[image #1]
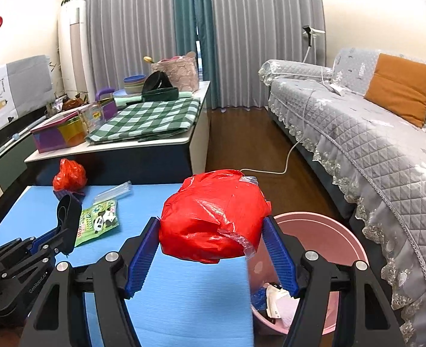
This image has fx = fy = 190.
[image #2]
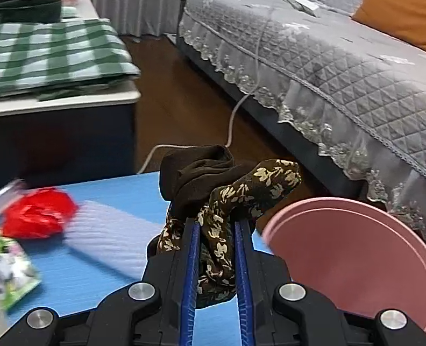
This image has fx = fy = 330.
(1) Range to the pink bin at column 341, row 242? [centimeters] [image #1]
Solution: about 29.6 centimeters
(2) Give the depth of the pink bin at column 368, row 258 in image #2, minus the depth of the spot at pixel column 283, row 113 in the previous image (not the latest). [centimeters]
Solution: -73.0 centimeters
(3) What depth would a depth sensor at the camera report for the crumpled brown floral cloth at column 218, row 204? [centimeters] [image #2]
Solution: about 12.5 centimeters
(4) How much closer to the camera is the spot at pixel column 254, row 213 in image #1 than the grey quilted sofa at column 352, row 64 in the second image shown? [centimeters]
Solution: 56.8 centimeters
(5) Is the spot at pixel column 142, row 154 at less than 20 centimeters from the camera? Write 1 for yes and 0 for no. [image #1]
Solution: 0
